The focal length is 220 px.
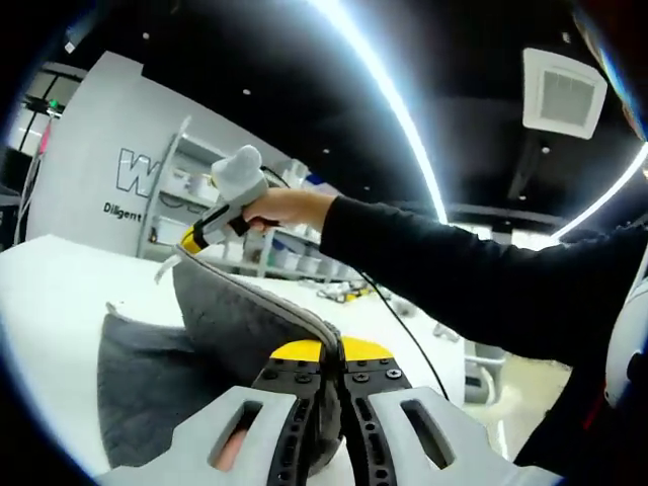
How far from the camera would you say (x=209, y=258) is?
2.155m

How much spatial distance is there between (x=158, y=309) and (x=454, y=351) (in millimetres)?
792

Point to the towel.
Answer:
(228, 324)

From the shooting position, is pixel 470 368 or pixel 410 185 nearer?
pixel 470 368

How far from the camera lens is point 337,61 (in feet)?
5.226

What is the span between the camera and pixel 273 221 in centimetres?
33.5

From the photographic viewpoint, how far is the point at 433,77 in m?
1.486

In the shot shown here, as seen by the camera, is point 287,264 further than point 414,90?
Yes

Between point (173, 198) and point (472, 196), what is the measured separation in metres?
5.192

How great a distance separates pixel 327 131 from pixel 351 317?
9.112ft

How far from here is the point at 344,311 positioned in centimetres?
91.0

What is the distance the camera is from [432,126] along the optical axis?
224.2cm

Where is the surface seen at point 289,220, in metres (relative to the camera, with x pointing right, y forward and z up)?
(-0.059, 0.322, 0.034)

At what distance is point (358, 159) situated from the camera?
137.41 inches

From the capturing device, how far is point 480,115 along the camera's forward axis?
170.1 cm

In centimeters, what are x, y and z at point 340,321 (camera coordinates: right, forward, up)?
(4.5, 71.4, -27.5)

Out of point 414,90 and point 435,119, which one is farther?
point 435,119

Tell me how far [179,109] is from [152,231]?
1568 mm
